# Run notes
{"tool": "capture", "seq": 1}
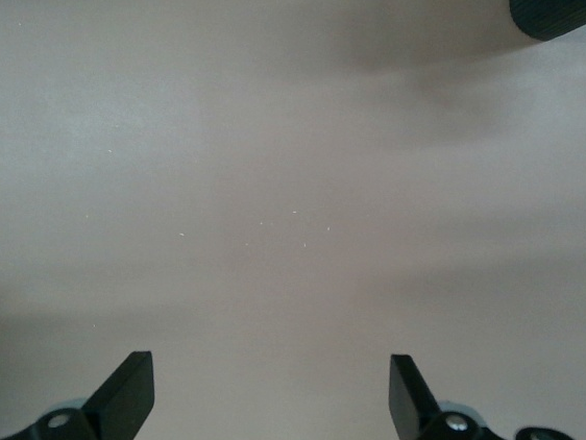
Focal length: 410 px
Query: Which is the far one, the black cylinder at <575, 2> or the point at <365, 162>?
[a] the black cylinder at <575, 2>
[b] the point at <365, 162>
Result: b
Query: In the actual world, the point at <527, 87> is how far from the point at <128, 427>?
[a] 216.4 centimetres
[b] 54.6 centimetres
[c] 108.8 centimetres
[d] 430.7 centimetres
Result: b
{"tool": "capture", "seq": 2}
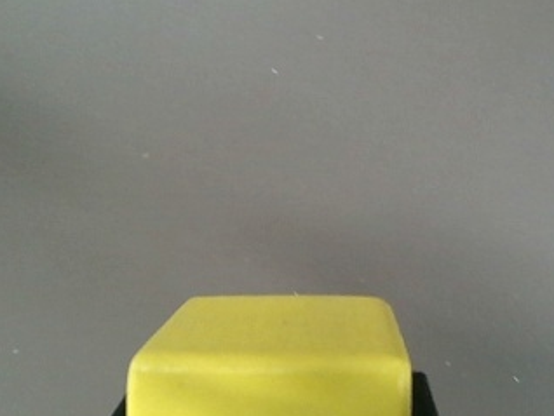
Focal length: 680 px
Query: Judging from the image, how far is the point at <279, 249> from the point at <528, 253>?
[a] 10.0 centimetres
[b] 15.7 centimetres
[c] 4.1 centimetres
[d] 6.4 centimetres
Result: b
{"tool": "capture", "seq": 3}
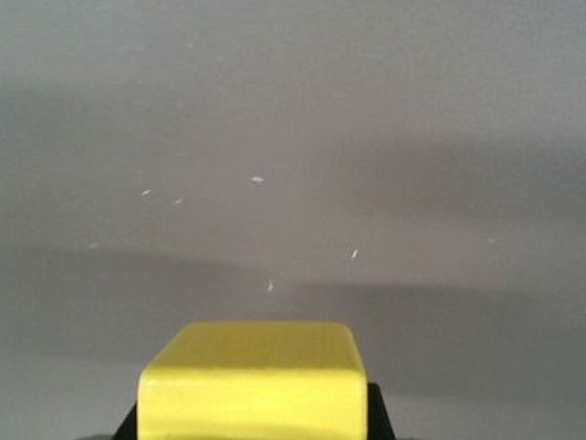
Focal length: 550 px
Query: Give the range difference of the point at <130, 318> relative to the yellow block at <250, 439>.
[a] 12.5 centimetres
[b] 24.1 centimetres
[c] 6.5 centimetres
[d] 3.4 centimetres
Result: a
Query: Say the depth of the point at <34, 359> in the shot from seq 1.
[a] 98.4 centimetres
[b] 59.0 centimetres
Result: b
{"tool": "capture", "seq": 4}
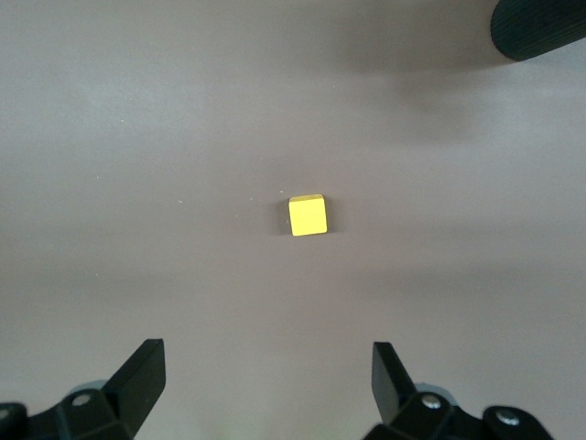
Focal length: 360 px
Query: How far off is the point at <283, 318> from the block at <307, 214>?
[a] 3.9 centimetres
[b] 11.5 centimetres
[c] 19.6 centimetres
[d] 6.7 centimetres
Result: c
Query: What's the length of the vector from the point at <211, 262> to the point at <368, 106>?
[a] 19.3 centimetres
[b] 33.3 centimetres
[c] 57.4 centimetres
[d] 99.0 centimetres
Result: b
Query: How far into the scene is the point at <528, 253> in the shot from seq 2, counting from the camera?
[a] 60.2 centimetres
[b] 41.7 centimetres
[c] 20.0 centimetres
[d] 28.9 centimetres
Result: b
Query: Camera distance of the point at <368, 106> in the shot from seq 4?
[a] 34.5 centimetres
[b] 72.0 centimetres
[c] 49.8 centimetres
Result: c
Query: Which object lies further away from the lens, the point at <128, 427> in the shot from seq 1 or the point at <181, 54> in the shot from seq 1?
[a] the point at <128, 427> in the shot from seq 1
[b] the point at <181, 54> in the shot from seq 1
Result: b
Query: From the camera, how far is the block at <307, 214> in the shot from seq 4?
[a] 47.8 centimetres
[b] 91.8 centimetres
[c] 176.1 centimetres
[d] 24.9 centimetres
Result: a
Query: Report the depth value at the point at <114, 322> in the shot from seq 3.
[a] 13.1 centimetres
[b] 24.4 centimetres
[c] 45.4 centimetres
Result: b
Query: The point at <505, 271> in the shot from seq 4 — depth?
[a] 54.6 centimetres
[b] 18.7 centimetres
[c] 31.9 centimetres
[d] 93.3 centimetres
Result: a
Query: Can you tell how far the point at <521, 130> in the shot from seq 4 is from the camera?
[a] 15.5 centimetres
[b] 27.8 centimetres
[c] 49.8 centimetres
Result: c
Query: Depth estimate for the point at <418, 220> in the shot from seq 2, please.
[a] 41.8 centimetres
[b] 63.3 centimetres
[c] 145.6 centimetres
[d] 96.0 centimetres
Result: a
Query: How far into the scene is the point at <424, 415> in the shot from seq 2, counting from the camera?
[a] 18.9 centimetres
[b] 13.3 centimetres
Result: b
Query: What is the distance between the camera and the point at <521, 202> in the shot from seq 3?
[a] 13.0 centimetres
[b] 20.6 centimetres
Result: b
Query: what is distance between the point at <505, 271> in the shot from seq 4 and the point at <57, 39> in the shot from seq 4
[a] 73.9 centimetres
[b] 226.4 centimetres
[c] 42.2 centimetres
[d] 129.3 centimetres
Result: a
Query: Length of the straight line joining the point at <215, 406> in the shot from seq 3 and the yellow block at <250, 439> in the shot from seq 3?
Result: 1.0 centimetres
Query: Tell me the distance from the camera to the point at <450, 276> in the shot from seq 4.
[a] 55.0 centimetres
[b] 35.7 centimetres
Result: a
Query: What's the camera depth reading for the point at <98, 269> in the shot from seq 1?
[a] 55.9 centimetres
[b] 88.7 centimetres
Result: a
